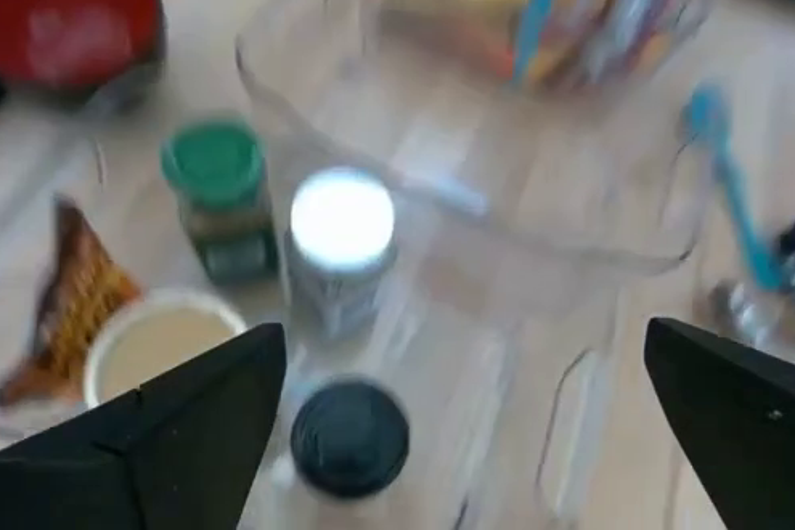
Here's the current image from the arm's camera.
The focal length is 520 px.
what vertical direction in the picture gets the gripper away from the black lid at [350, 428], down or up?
up
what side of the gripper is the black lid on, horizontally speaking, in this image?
left
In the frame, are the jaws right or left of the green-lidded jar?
right
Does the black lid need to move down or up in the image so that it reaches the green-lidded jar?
up
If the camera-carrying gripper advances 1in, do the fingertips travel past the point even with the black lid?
No
